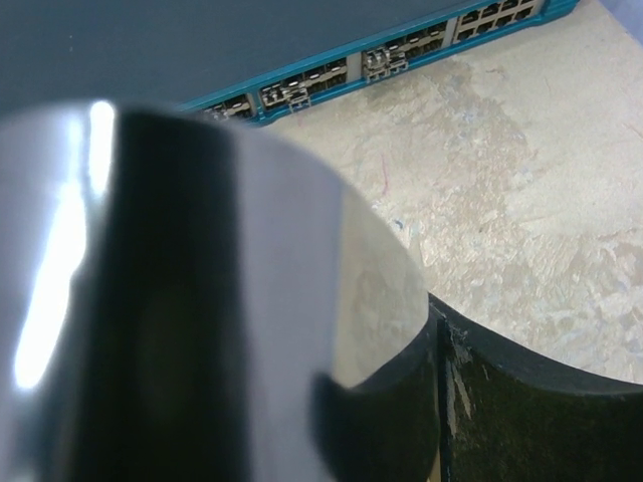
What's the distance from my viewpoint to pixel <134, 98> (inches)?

Roughly 10.2in

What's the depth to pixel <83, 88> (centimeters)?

Roughly 26.5cm

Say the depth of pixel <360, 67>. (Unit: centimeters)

Roughly 28.5cm

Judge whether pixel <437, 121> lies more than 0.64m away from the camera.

No

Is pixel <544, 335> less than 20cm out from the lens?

No

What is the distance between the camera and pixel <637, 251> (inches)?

Roughly 9.9in

